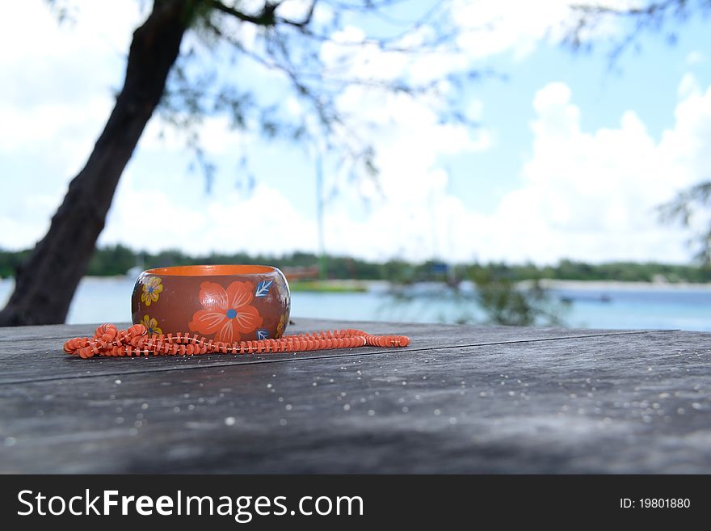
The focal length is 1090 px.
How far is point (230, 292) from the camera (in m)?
0.55
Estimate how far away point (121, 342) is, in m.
0.54
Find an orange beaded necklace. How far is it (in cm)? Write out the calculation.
Position in the image: (204, 346)
Edges: (64, 346), (408, 341)
Size in pixels = √((408 - 64)² + (346 - 341)²) = 344 px
Actual size ≈ 17.0 cm
Depth = focal length × actual size / size in pixels = 1090 × 17.0 / 344 = 53.9 cm
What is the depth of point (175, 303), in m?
0.54
